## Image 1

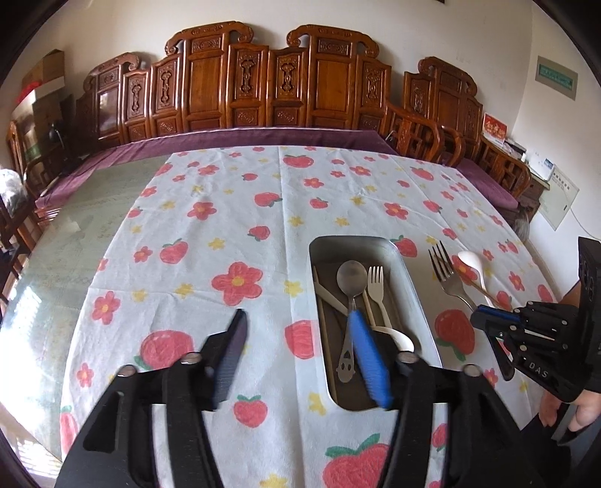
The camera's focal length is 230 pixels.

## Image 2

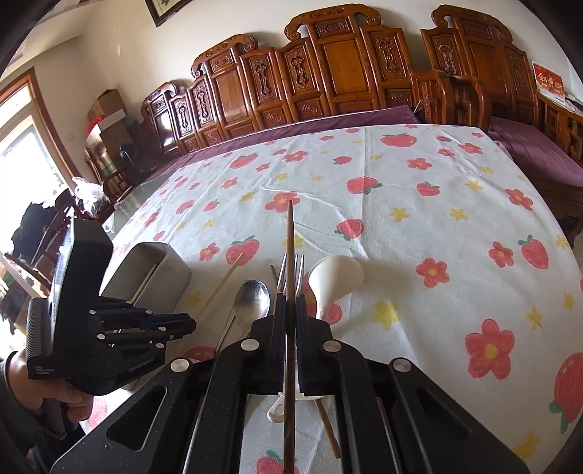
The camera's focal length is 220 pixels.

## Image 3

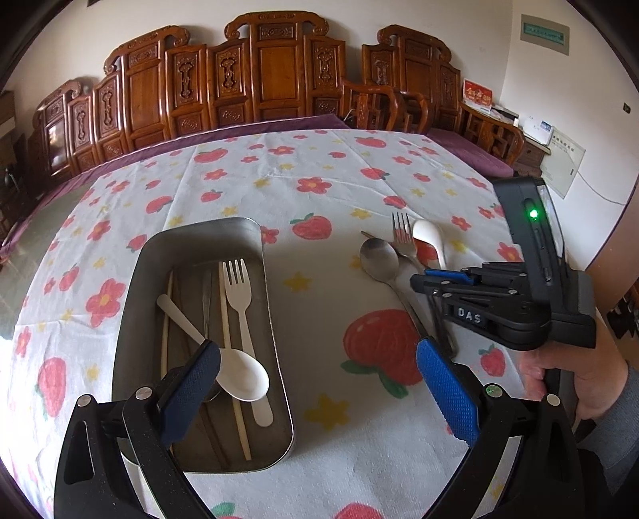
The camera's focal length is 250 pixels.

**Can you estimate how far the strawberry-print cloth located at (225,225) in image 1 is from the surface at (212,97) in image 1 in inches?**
about 42.7 in

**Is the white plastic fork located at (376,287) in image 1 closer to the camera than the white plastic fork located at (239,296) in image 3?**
nope

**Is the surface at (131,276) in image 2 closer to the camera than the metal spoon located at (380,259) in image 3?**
nope

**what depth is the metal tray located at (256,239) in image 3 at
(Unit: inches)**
about 9.0 in

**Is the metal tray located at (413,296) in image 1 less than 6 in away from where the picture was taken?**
nope

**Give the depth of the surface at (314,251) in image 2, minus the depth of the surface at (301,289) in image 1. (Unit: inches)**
-1.8 in

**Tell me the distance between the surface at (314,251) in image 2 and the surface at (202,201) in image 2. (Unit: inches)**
about 12.3 in

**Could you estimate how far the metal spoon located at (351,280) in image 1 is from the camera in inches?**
about 11.5 in

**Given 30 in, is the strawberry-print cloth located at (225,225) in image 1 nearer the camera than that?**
yep

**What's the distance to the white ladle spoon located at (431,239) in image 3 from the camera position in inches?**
about 10.6 in

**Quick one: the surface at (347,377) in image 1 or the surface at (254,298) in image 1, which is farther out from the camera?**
the surface at (254,298) in image 1

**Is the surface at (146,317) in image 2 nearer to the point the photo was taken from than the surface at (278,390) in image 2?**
nope

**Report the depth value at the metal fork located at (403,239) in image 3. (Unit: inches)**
about 11.1 in

